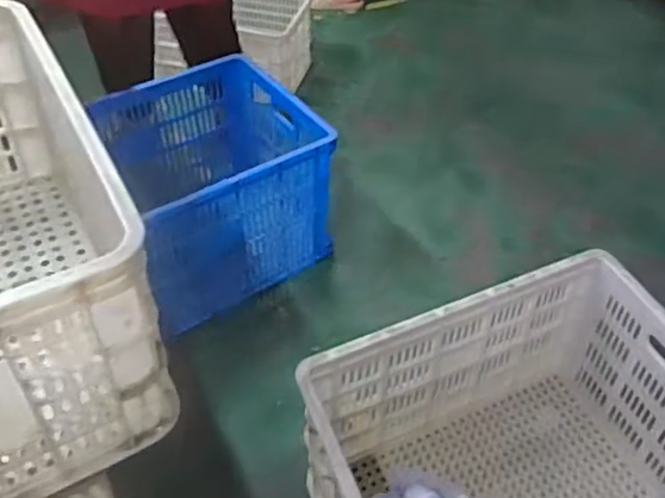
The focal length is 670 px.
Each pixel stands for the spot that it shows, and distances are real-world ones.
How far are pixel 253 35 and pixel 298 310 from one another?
1.005m

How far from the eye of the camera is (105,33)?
6.778ft

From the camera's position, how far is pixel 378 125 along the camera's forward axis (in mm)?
2654

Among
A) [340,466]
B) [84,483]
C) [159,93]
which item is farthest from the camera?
[159,93]

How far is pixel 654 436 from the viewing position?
139.8 centimetres

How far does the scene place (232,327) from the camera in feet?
6.025

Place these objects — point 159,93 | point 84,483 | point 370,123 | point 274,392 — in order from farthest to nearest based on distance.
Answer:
point 370,123 > point 159,93 > point 274,392 > point 84,483

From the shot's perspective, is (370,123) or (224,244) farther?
(370,123)

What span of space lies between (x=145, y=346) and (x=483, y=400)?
1054 millimetres

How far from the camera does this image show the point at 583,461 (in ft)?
5.107

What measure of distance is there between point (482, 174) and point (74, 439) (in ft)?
6.647

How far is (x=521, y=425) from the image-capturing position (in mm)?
1614

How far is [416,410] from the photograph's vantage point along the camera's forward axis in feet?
4.886

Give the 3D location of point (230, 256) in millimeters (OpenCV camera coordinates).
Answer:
(-248, 13, 1725)

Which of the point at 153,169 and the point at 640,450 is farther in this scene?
the point at 153,169

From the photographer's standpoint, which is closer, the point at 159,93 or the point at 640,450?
the point at 640,450

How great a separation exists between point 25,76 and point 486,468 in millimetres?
1241

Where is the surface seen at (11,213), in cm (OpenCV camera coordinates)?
(-46.0, -5.6, 102.2)

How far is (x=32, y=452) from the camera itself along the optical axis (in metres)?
0.723

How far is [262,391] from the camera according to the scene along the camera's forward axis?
5.414ft

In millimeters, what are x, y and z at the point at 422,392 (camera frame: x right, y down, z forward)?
(197, 300, 1445)

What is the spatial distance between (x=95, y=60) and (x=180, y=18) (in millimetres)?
293

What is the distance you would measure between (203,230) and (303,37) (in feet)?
3.992
